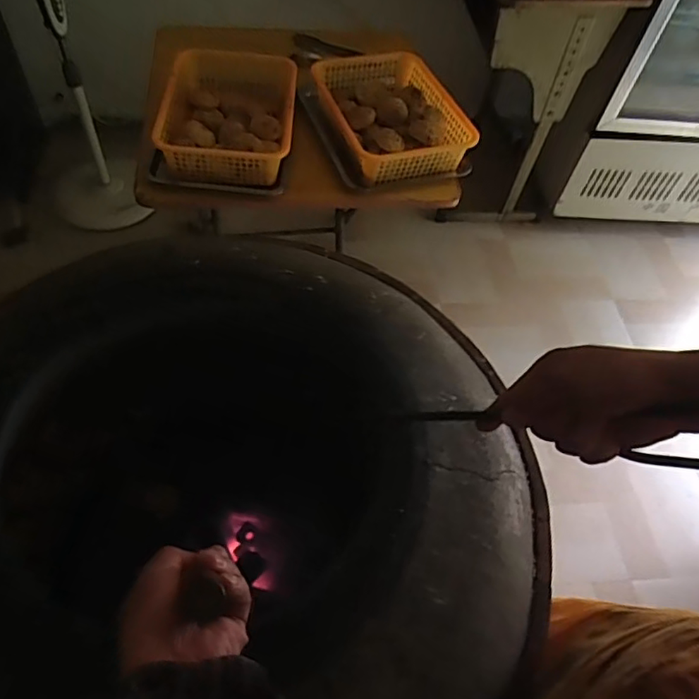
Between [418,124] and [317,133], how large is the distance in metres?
0.255

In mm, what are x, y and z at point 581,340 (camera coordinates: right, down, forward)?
(879, -32, 2200)

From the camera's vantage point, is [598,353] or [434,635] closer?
[598,353]

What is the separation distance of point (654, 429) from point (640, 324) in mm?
2044

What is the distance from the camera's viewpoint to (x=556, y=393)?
0.405 metres

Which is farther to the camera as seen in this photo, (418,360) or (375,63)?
(375,63)

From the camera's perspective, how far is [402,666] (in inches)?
18.45

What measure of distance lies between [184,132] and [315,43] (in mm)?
610

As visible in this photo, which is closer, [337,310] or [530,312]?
[337,310]

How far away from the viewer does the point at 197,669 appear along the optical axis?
0.287 m

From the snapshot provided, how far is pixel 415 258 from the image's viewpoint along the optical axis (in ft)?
7.232

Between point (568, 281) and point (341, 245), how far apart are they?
90.8 centimetres

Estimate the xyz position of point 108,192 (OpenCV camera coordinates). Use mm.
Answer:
(-1007, -651, 2291)

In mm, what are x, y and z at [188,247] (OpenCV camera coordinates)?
(-218, -136, 746)

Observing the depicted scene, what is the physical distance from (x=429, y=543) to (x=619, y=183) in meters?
2.087

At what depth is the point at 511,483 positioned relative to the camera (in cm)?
62.1

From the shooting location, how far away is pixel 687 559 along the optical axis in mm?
1514

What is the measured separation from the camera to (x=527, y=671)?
54.5 cm

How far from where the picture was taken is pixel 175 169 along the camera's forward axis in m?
1.164

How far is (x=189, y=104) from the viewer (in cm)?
131.3

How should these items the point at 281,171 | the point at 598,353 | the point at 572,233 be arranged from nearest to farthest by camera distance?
the point at 598,353
the point at 281,171
the point at 572,233

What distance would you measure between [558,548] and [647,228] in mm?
1565

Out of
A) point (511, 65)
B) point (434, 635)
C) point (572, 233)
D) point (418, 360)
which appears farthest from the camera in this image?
point (572, 233)
